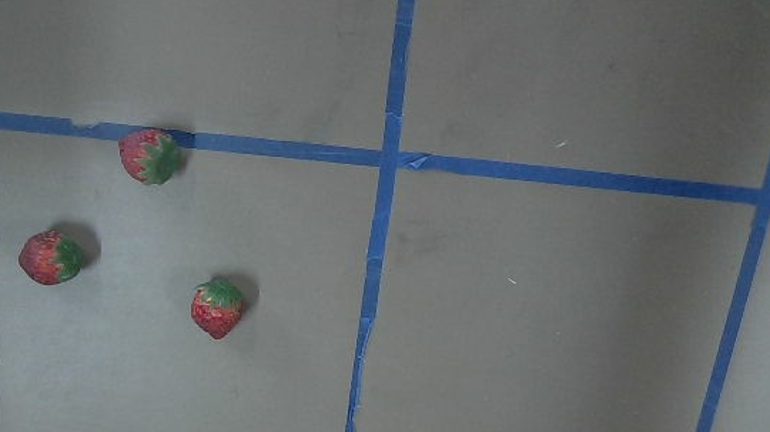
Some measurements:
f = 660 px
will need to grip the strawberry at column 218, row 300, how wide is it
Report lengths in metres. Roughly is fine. Somewhere near 0.03 metres.
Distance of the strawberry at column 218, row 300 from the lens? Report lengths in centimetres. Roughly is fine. It's 39 centimetres away.
